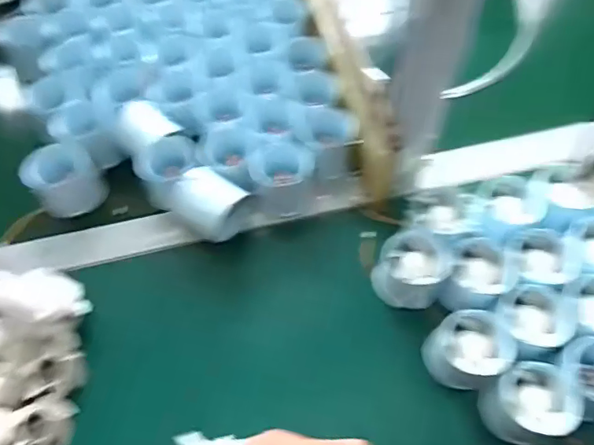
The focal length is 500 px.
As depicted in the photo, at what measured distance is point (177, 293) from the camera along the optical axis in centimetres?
48.8

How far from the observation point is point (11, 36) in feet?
1.96

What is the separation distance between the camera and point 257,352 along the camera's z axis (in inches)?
21.49

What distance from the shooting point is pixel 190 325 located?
1.641ft

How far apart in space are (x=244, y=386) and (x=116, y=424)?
0.451 ft

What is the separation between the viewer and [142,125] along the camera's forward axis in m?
0.50

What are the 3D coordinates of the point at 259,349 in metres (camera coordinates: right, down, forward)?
(-0.041, 0.139, 0.547)

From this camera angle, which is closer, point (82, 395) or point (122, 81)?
point (82, 395)

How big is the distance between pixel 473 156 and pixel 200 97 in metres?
0.33

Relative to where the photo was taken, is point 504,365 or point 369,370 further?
point 369,370

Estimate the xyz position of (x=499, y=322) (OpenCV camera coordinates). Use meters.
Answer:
(0.161, 0.080, 0.391)

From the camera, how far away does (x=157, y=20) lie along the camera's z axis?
1.952 ft

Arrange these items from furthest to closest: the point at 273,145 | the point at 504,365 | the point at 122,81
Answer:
1. the point at 122,81
2. the point at 273,145
3. the point at 504,365

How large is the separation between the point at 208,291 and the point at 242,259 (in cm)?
4.9

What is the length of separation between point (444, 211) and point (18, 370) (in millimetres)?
389

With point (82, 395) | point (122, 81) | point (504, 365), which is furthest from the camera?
point (122, 81)

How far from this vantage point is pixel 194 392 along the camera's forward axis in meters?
0.50

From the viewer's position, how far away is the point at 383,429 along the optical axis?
570 millimetres

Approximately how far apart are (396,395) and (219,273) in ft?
0.83

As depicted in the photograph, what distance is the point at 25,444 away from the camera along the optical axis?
0.39 metres

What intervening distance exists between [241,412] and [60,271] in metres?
0.23

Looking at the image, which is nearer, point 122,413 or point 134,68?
point 122,413

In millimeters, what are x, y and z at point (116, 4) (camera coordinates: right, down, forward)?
(-219, -266, 615)
